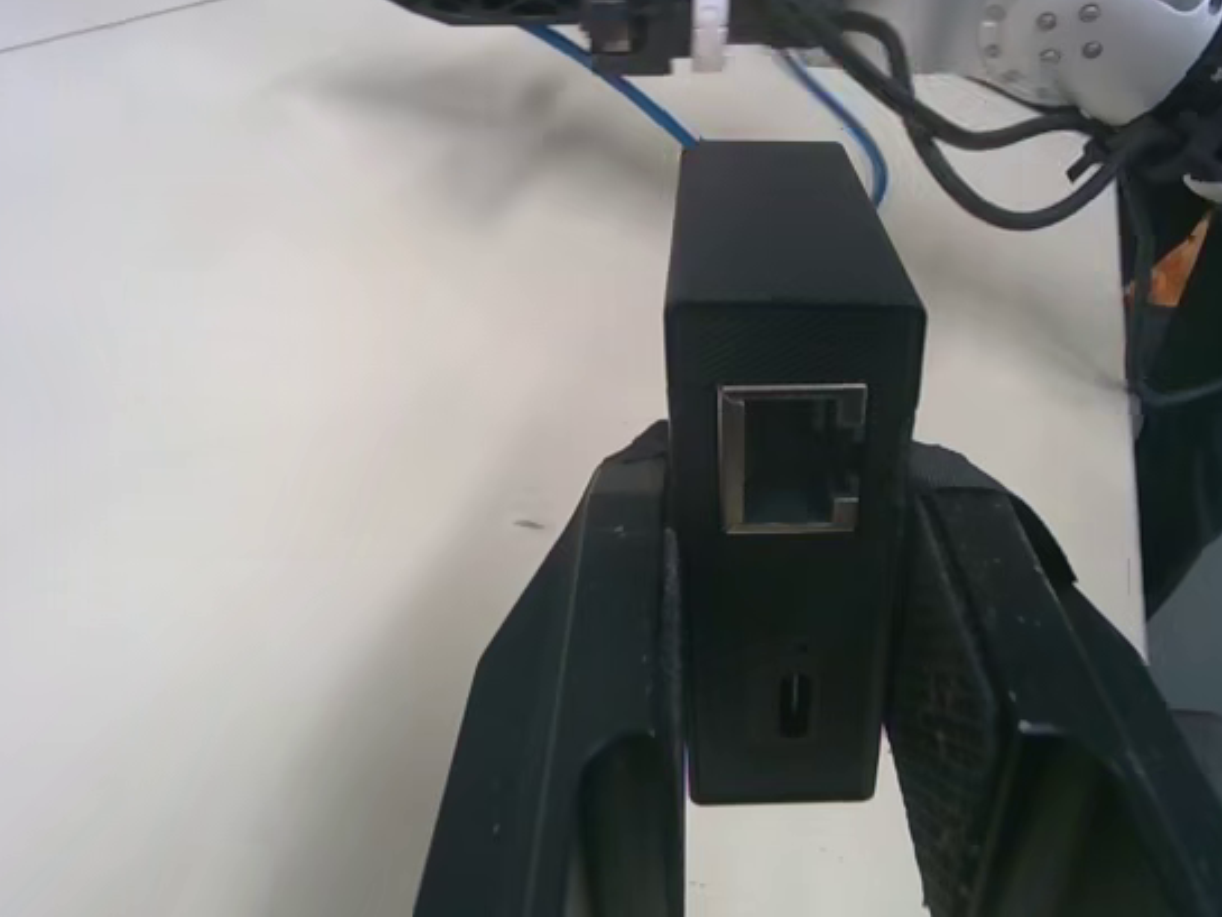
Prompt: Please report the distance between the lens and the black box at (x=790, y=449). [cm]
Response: ~7.2 centimeters

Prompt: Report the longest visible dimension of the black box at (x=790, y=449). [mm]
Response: ~71 millimeters

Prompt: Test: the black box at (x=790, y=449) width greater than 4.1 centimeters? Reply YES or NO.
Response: NO

